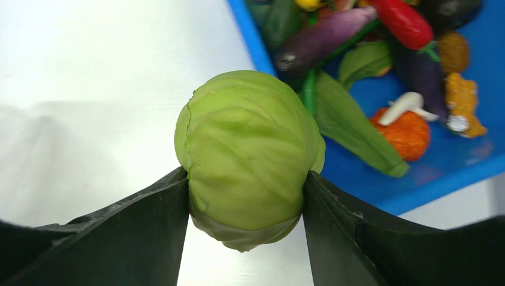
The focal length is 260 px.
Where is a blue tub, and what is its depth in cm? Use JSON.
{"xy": [460, 161], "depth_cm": 28.2}
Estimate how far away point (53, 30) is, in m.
0.412
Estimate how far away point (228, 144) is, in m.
0.111
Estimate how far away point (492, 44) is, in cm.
31.0
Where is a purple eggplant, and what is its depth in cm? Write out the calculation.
Location: (309, 47)
Edges: (315, 24), (333, 51)
Size in pixels = sqrt((333 - 315)**2 + (51 - 24)**2) = 32 px
Physical size ~ 3.7 cm
Depth = focal length * physical size / size in pixels = 260 * 3.7 / 32 = 30.1 cm
